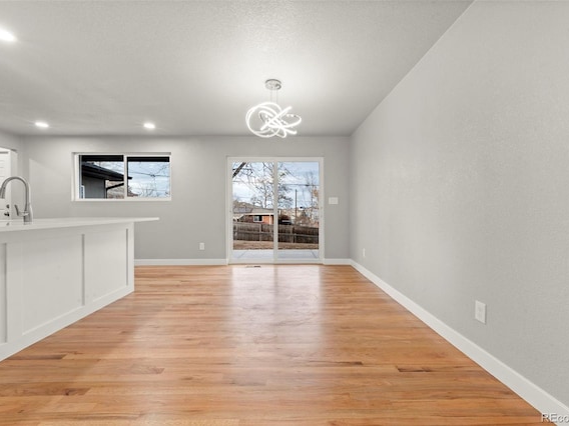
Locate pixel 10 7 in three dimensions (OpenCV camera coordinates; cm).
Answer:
(-196, -147, 194)

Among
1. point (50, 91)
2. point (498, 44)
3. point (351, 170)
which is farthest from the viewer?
point (351, 170)

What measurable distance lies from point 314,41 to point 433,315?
2566 millimetres

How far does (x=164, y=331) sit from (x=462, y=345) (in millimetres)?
2336

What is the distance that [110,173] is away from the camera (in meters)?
5.43

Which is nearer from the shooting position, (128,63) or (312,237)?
(128,63)

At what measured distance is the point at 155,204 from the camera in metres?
5.32

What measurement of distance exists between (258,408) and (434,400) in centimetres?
94

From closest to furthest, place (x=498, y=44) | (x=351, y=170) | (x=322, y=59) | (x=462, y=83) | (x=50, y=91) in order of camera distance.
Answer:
(x=498, y=44) → (x=462, y=83) → (x=322, y=59) → (x=50, y=91) → (x=351, y=170)

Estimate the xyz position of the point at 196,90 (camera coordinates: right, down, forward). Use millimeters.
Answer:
(-1061, -1481, 3282)

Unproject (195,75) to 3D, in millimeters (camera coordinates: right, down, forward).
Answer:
(-951, -1473, 2909)

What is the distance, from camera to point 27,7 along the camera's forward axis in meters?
1.95

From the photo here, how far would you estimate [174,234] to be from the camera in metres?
5.31

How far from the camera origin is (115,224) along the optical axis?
3.13 m

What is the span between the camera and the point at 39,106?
378cm

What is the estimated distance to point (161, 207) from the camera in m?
5.32

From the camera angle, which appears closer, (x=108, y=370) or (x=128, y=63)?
(x=108, y=370)

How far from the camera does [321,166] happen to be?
17.8 ft

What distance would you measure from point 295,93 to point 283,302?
251cm

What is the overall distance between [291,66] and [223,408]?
281cm

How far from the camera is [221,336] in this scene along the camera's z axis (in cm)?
222

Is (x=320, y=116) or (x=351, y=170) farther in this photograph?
(x=351, y=170)

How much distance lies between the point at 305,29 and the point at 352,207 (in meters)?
3.47
